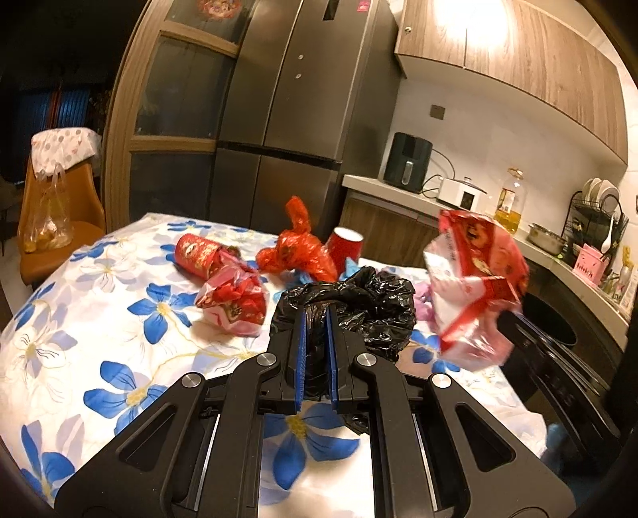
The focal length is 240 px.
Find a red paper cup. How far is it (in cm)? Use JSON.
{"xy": [344, 243], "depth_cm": 39.3}
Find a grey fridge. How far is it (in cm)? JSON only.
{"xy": [311, 99], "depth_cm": 83.8}
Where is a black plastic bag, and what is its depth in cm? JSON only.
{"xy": [375, 305], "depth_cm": 14.7}
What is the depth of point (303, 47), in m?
0.775
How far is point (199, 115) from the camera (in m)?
1.048
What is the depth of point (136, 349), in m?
0.175
